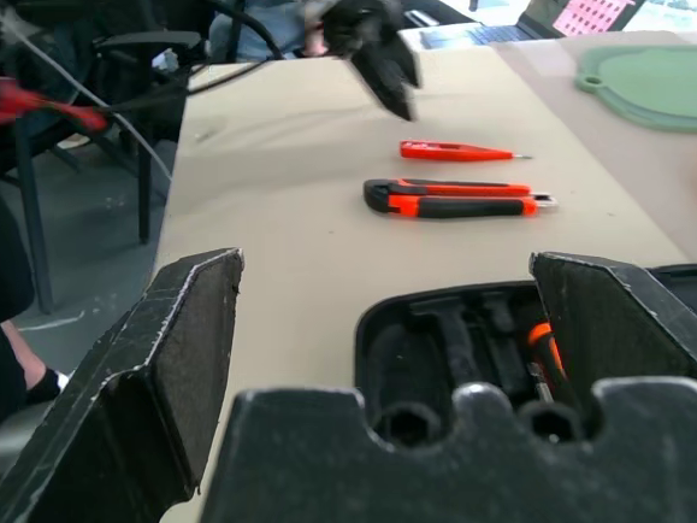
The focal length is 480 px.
depth of point column 184, row 199 - 41 centimetres
point column 184, row 199 to point column 601, row 74 dist - 49 centimetres
point column 550, row 21 to point column 512, row 348 straight line - 103 centimetres
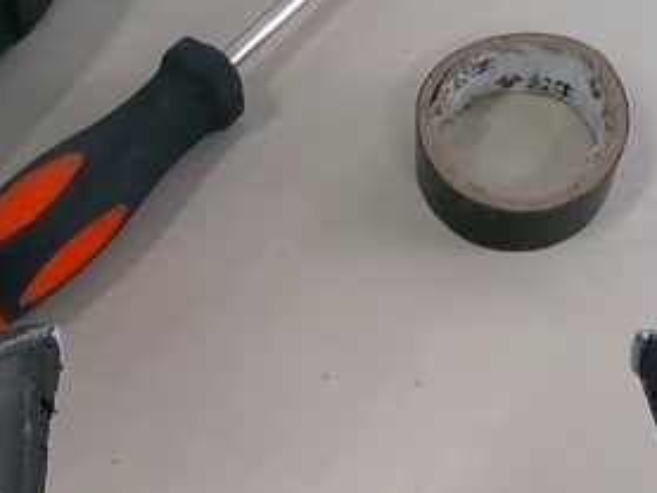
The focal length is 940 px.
depth of point column 17, row 309 - 22 centimetres
point column 375, row 240 to point column 226, row 67 dist - 6 centimetres
point column 629, row 103 to point column 231, row 302 straight line - 12 centimetres
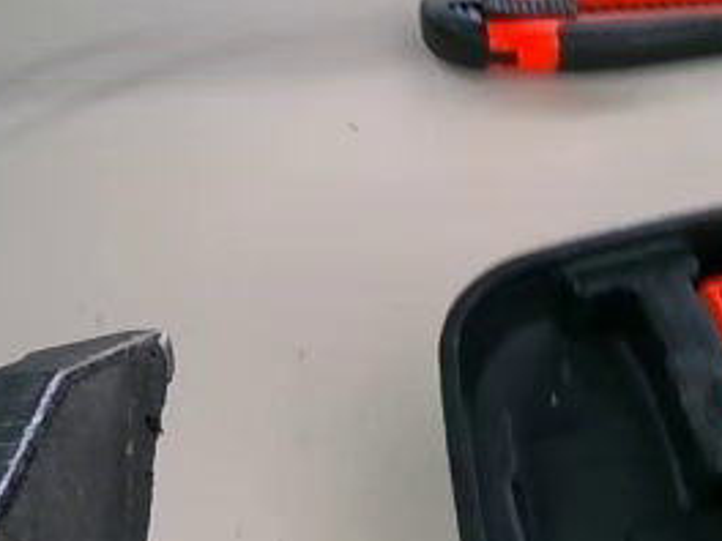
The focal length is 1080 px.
depth of point column 479, row 468 - 23 centimetres
point column 110, row 487 to point column 690, row 471 dist - 18 centimetres
point column 408, row 23 to point column 479, row 468 straight line - 20 centimetres
